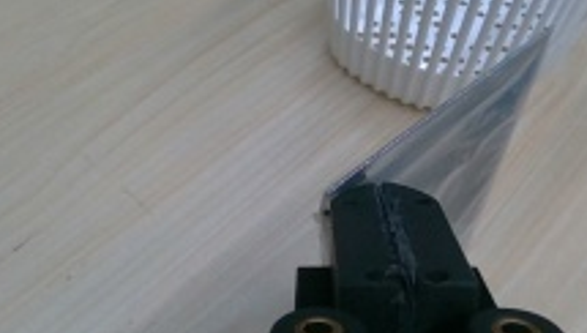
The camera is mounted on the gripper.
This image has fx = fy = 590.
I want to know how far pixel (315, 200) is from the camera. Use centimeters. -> The camera is 26.1 centimeters from pixel (315, 200).
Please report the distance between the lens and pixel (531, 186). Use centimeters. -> Approximately 26.6 centimeters.
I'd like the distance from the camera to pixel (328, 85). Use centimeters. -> Roughly 29.7 centimeters from the viewpoint.
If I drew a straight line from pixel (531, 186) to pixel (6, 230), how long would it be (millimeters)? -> Approximately 229 millimeters.
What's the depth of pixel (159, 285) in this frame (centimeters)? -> That's 23.9 centimeters.
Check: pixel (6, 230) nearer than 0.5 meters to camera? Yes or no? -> Yes
